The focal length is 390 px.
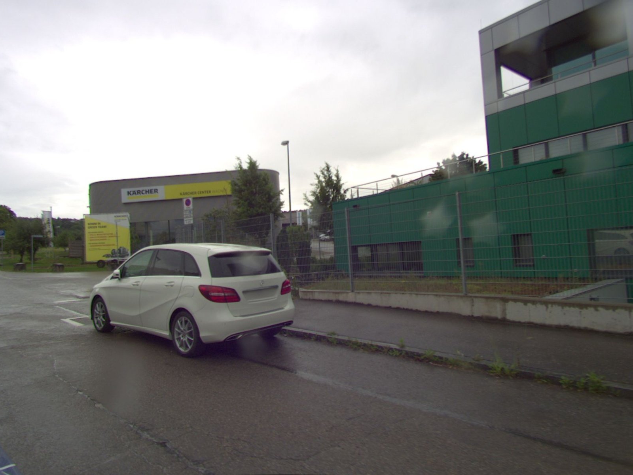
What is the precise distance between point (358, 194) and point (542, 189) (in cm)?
858

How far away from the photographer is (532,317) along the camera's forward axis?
21.7 feet

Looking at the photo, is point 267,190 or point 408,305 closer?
point 408,305

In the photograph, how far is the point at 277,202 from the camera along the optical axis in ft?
69.0

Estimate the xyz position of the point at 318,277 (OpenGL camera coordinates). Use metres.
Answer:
(0.03, -0.93, -9.51)

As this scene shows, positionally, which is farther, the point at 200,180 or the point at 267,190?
the point at 200,180

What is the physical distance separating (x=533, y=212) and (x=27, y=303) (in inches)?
654

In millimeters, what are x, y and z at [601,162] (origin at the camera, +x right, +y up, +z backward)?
(8139, 2088, -11958)

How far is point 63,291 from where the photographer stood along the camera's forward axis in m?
15.7

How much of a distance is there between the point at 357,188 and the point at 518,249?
813cm

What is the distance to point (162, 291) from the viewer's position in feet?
18.3

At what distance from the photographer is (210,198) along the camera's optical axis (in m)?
40.7

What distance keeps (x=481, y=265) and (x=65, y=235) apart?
6976 cm

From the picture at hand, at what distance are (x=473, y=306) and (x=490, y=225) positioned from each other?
8058mm

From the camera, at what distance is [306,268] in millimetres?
9764

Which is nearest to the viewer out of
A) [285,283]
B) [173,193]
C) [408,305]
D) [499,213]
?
[285,283]

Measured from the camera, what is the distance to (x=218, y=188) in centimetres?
4080

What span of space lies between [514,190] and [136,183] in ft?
125

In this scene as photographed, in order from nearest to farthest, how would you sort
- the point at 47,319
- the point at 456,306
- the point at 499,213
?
the point at 456,306 → the point at 47,319 → the point at 499,213

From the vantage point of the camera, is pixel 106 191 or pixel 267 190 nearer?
pixel 267 190

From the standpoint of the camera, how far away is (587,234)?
483 inches

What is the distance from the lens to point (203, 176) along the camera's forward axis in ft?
135

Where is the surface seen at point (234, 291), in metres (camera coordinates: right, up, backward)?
(-1.11, -0.70, -5.21)
